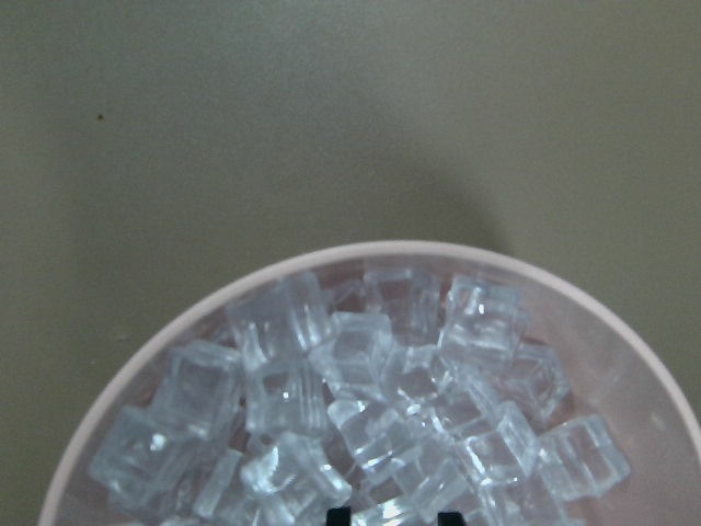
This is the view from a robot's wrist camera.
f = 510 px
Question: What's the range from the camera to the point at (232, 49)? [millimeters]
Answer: 221 millimetres

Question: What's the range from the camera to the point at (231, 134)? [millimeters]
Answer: 224 millimetres

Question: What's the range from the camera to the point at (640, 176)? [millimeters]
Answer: 244 millimetres

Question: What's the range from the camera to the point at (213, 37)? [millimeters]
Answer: 219 millimetres

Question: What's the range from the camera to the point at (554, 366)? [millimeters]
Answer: 187 millimetres

